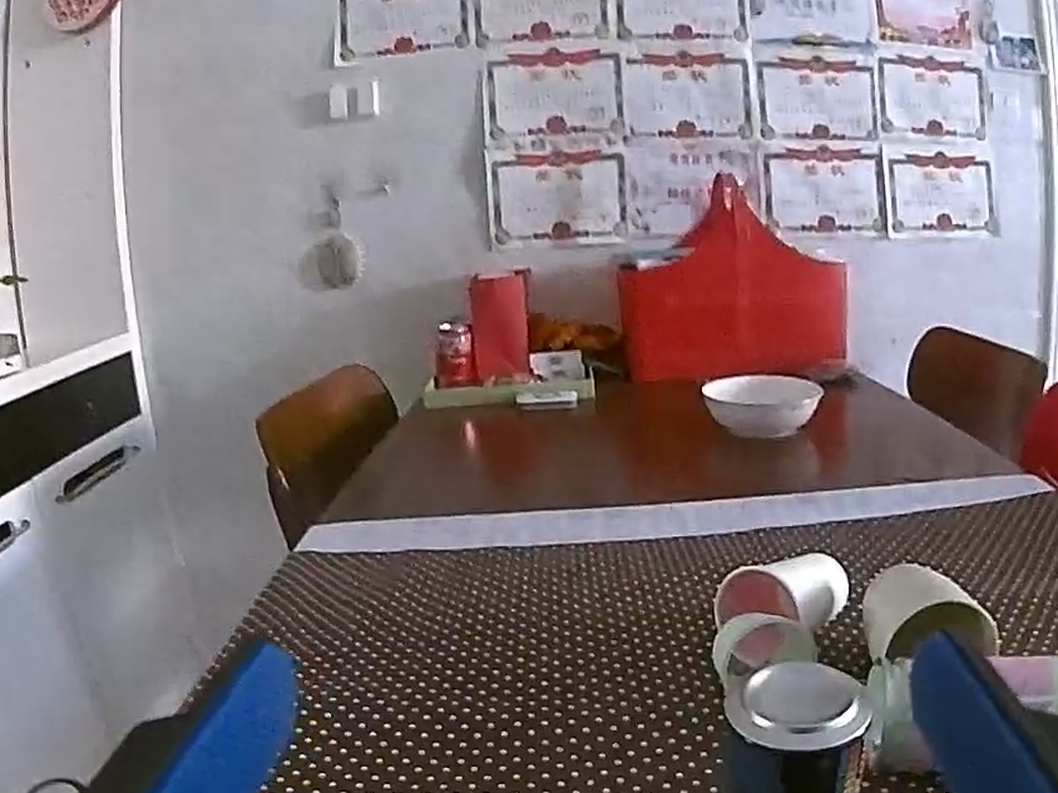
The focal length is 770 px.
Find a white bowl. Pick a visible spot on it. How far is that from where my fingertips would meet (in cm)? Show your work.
Where the fingertips would meet: pixel (596, 619), depth ≈ 13.1 cm
White bowl: pixel (755, 406), depth ≈ 99.2 cm
Forward = object depth - fingertip depth = 99.2 - 13.1 = 86.1 cm
Right of the fingertips ≈ 20.5 cm
Down from the fingertips ≈ -5.1 cm
Total distance = √(forward² + right² + down²) = √(86.1² + 20.5² + (-5.1)²) = 88.7 cm
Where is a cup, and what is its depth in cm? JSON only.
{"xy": [804, 588], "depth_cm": 50.3}
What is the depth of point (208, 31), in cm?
137.3
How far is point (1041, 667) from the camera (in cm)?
36.9
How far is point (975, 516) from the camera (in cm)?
72.0
